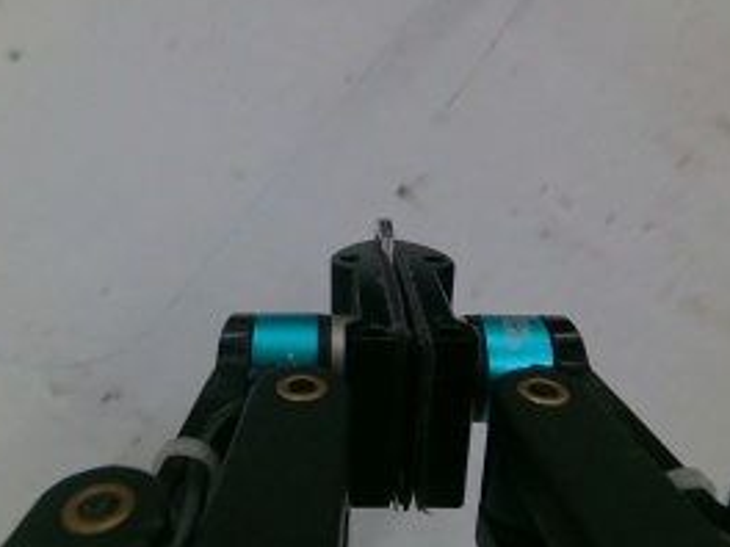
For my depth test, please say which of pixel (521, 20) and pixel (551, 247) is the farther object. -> Pixel (521, 20).
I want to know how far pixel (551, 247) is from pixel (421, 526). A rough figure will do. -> 4 in.
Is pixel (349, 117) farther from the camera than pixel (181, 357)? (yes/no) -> Yes.
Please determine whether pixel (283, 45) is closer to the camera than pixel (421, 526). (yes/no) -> No.
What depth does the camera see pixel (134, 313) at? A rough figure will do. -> 7 in.
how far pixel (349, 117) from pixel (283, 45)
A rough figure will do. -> 2 in.
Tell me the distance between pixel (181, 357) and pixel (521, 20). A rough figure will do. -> 8 in.
